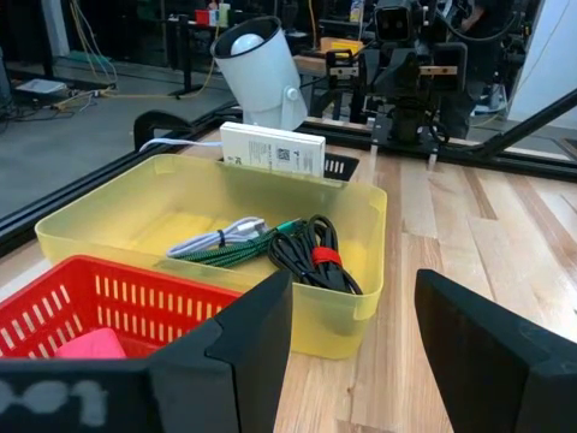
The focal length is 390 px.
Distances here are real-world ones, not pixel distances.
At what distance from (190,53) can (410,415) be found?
19.281 ft

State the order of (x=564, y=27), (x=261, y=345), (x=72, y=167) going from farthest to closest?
(x=564, y=27)
(x=72, y=167)
(x=261, y=345)

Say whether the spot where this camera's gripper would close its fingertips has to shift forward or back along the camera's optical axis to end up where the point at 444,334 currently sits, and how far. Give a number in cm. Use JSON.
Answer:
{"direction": "back", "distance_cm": 2.4}

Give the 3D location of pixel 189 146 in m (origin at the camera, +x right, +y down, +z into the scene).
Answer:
(-0.162, -0.116, 0.661)

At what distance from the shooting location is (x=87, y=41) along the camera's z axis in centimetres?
553.8

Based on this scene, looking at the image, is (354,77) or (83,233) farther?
(354,77)

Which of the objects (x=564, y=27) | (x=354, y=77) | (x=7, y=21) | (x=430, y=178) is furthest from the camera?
(x=7, y=21)

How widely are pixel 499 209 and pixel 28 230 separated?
572 mm

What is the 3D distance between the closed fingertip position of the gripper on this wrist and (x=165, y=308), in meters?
0.193

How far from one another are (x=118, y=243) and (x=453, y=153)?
59.6 centimetres

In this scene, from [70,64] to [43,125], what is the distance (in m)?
2.387

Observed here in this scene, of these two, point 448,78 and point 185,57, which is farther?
point 185,57

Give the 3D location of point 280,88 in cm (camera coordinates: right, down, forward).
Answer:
(-1.0, -19.2, 58.8)

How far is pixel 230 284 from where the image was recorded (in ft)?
0.850

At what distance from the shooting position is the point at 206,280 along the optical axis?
0.266 meters

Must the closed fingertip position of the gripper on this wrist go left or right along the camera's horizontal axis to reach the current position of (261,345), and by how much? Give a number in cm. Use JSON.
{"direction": "left", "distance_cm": 2.5}

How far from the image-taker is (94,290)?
275 mm

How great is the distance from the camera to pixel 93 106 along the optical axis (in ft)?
15.208

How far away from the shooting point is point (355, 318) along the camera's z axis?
0.253 meters

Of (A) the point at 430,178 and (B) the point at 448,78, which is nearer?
(B) the point at 448,78

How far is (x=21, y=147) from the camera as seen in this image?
3.327 m

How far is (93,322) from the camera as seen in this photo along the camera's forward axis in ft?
0.931

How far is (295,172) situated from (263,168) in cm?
3.5

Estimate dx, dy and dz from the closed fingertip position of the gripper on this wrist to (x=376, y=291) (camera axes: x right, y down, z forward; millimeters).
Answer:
(37, 28, 139)

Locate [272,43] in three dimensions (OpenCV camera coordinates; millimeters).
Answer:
(-22, -240, 548)

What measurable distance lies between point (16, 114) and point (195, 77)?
254.3 centimetres

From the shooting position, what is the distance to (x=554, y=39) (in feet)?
13.125
